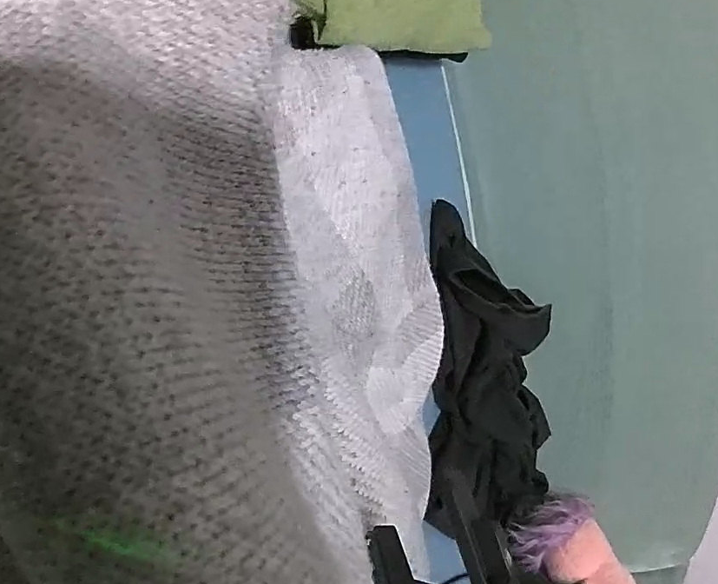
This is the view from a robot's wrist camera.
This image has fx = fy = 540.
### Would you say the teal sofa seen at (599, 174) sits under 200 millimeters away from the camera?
No

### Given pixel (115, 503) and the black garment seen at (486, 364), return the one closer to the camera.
Pixel (115, 503)

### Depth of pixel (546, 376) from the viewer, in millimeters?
616 millimeters

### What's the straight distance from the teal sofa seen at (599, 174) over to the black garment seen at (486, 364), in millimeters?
232 millimeters

